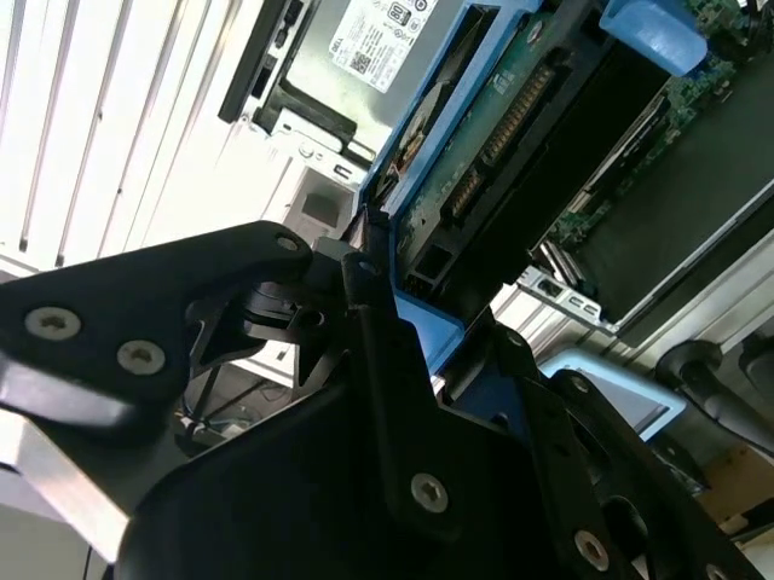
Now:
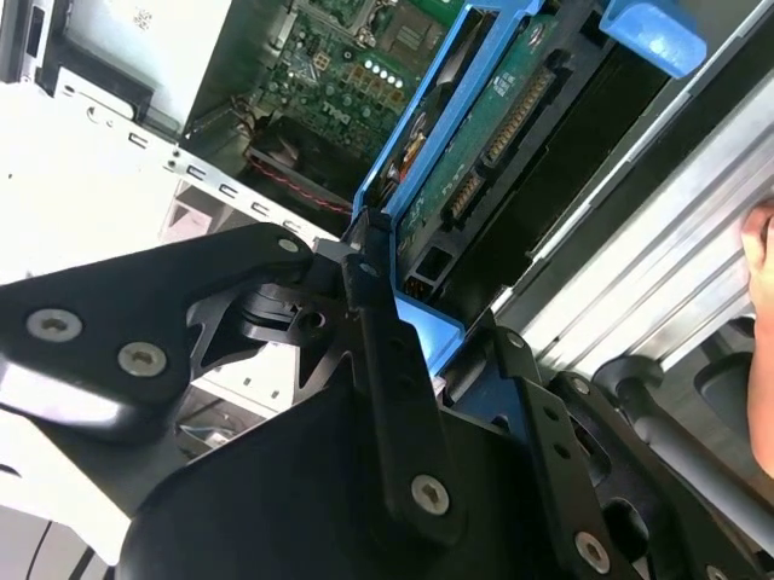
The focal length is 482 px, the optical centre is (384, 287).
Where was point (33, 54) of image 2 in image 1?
[257, 96]
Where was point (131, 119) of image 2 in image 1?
[339, 152]
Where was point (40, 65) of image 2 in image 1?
[261, 106]
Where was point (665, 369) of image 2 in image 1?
[724, 351]
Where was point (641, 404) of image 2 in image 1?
[708, 384]
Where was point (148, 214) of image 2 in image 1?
hidden
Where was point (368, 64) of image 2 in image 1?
hidden
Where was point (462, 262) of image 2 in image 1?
moved
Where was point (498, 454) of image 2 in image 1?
on the gripper
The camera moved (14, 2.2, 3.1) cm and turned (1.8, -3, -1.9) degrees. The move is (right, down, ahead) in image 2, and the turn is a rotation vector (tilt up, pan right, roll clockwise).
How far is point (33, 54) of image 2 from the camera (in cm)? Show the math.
In image 1: (257, 96)
Lens distortion: small
With the camera's turn undone = (257, 96) rotated by (-1.8, 3, 1.9) degrees = (291, 112)
Shift in x = 291 - 33 = 258 px
Pixels from centre = 291 - 384 = -93 px
Depth = (focal length * move right - pixels from centre * move ahead) / shift = (482 * 14 - (-93) * 3.1) / 258 = (6748 - (-288.3)) / 258 = 7036.3 / 258 = 27.3 cm
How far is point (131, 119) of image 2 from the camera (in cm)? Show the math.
In image 1: (339, 152)
Lens distortion: small
With the camera's turn undone = (339, 152) rotated by (-1.8, 3, 1.9) degrees = (369, 168)
Shift in x = 369 - 131 = 238 px
Pixels from centre = 369 - 384 = -15 px
Depth = (focal length * move right - pixels from centre * move ahead) / shift = (482 * 14 - (-15) * 3.1) / 238 = (6748 - (-46.5)) / 238 = 6794.5 / 238 = 28.5 cm
